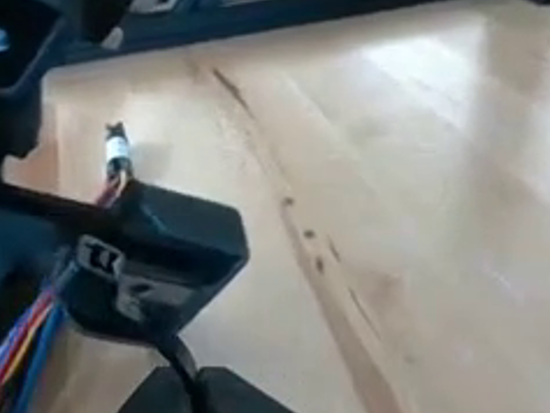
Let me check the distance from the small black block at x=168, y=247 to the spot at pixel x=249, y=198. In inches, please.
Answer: 5.0 in.
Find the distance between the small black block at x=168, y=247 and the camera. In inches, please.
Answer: 7.5 in.
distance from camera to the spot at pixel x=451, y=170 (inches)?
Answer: 12.9 in.
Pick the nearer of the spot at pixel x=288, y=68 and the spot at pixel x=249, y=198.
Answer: The spot at pixel x=249, y=198.
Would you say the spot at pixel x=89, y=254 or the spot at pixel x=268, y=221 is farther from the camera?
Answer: The spot at pixel x=268, y=221.
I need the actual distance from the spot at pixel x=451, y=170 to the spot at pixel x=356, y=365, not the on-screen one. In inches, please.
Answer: 5.1 in.
